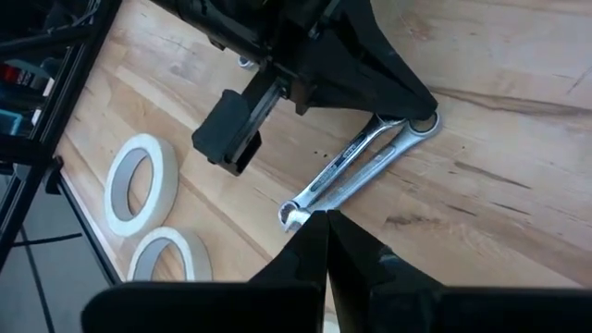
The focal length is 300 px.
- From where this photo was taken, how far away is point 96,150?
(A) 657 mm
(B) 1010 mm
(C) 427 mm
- (C) 427 mm
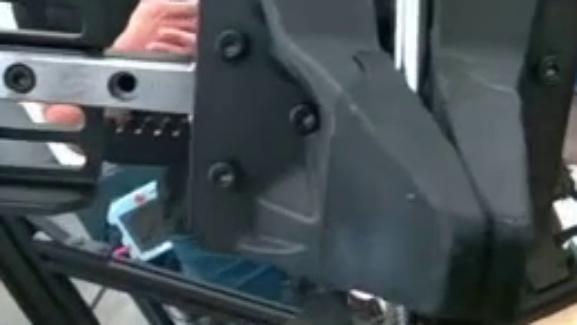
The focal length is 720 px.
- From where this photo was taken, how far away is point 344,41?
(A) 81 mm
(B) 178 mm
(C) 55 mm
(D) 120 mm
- (D) 120 mm
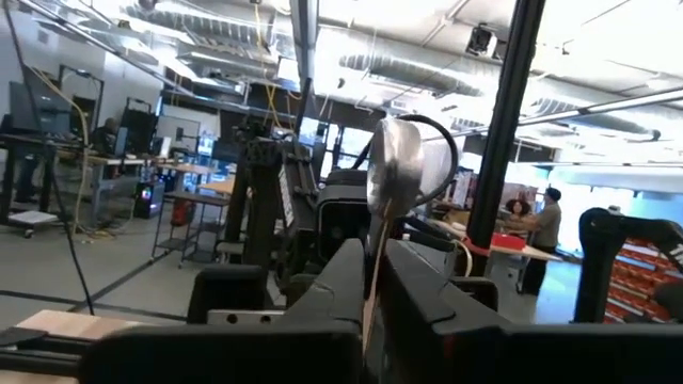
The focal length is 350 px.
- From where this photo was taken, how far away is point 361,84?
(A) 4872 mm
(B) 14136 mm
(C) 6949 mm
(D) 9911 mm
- (A) 4872 mm
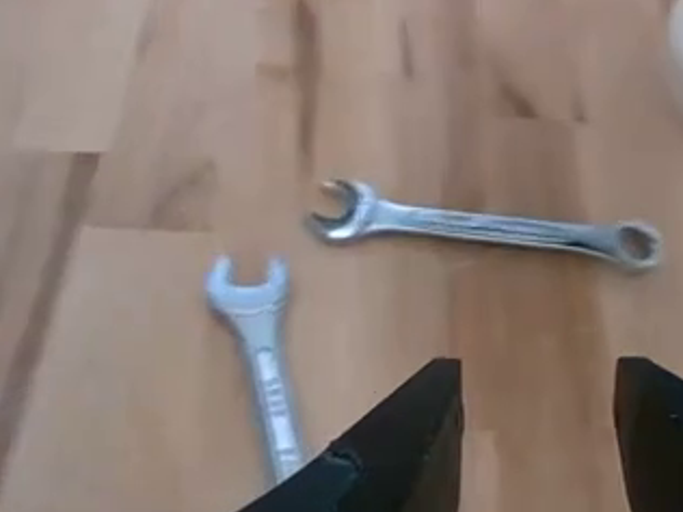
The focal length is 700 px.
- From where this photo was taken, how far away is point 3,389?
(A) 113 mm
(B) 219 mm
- (B) 219 mm
